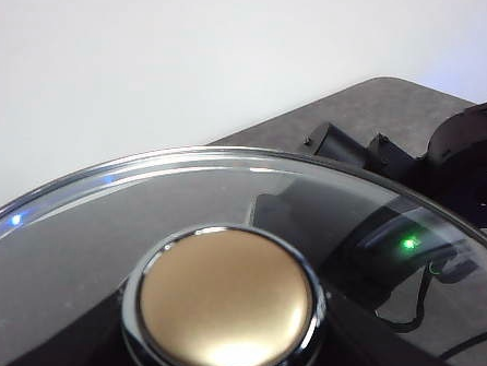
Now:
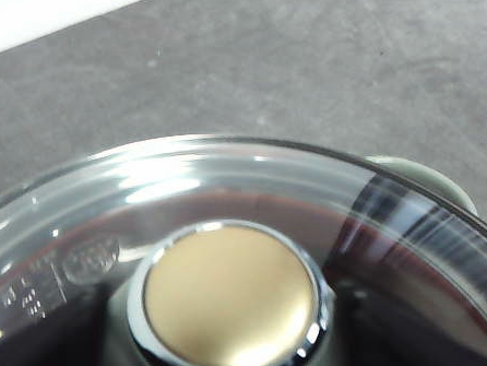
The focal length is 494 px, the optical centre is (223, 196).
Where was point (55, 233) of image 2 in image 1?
hidden
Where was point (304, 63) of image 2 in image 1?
hidden
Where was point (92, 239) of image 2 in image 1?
hidden
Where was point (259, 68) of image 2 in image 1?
hidden
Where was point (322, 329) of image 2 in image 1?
moved
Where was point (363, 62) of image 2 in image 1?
hidden
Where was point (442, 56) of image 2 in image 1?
hidden
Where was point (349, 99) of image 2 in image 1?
hidden
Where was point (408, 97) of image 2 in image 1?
hidden
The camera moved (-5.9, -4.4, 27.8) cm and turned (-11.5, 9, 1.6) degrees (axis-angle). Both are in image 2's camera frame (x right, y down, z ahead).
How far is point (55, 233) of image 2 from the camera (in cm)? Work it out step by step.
Match in image 1: hidden, so can't triangulate
Depth ≈ 21.6 cm
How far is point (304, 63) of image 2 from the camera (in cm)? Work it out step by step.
Match in image 1: hidden, so can't triangulate
Depth ≈ 54.8 cm
